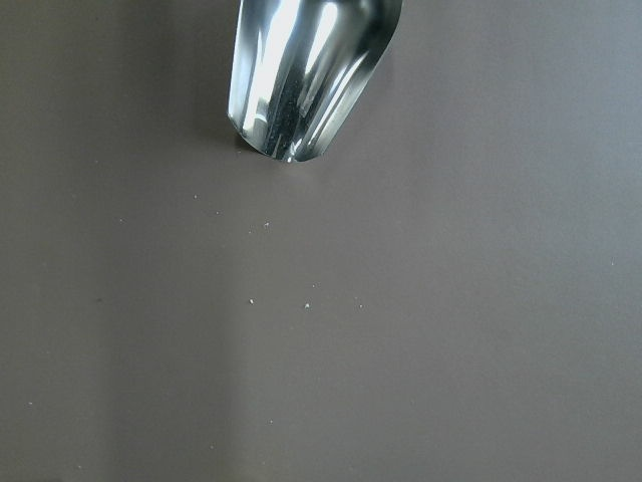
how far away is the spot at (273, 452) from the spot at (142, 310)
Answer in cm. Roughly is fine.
roughly 14 cm

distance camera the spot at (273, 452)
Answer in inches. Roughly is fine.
roughly 13 in

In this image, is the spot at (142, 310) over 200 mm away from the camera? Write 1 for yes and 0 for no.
1

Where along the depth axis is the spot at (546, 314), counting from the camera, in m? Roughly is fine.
roughly 0.33 m

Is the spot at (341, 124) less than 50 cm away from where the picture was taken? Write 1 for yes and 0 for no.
1

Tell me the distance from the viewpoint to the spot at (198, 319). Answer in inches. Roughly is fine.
roughly 13 in

